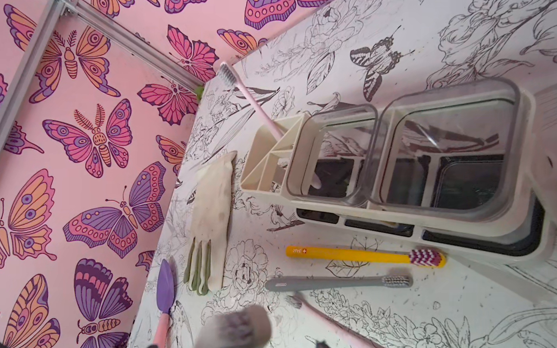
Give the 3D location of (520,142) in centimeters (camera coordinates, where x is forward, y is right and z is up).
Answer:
(17.7, 12.6, 1.4)

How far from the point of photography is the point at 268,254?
1.359 feet

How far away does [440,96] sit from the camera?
8.17 inches

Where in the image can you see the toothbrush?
(232, 340)

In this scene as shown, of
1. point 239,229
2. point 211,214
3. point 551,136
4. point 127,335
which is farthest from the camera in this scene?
point 127,335

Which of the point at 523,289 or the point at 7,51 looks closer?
the point at 523,289

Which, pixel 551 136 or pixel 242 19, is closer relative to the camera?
pixel 551 136

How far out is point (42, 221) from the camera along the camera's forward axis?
587 millimetres

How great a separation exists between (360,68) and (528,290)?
0.962 ft

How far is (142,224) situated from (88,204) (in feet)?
0.479

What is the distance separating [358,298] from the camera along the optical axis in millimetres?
306

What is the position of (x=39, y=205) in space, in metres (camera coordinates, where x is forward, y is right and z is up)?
(0.585, -0.545, -0.065)

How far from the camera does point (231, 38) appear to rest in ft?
2.302

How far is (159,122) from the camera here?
80.7 centimetres

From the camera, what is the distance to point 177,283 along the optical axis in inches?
21.96

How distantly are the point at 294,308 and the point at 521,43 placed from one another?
0.326 m

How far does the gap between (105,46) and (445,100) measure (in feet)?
2.624

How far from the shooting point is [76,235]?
2.074 ft
